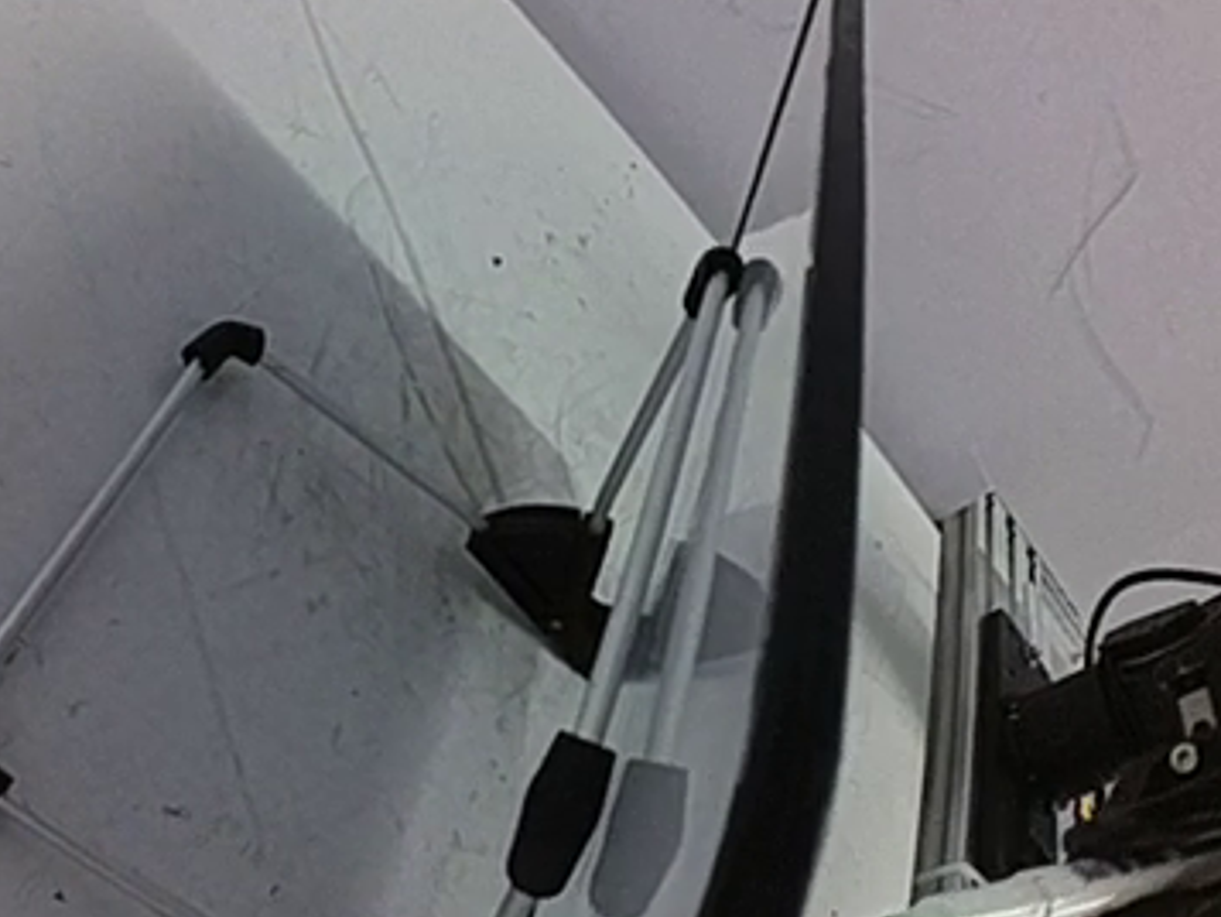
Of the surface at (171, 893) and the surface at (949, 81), the surface at (949, 81) is higher.
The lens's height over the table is 229mm.
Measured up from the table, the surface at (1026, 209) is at 148mm.
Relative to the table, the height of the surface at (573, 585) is 22mm.
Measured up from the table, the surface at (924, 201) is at 102mm.
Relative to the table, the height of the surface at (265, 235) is 0mm.
